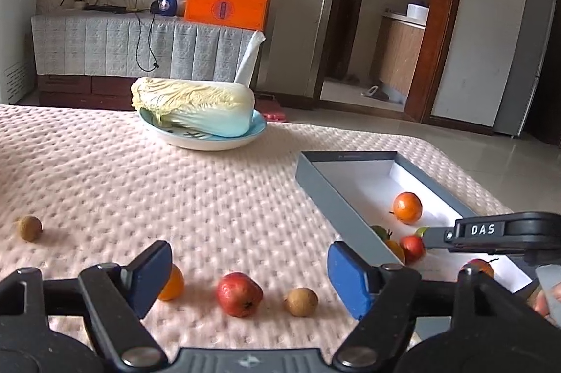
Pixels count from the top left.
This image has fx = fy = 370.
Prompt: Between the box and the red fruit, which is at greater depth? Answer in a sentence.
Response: Of the pair the box and the red fruit, the one farther out is the box.

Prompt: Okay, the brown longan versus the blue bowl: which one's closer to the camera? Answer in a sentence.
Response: From the camera's viewpoint, the closer of the brown longan and the blue bowl is the brown longan.

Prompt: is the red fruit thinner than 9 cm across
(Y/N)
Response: Y.

